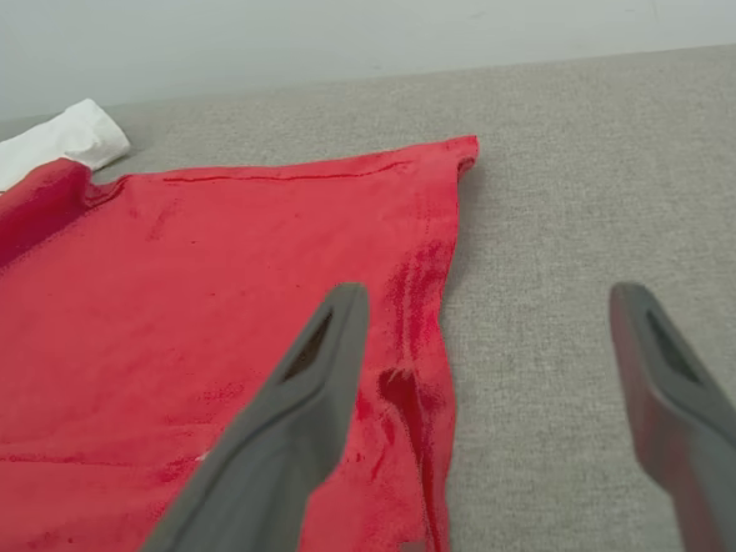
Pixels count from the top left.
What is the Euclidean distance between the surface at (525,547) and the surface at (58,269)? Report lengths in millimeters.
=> 259 mm
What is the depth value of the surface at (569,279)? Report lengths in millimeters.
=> 243 mm
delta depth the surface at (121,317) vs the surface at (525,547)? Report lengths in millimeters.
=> 110 mm
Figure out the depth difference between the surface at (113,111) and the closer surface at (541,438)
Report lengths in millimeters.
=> 291 mm
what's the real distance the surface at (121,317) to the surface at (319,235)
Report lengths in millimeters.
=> 91 mm
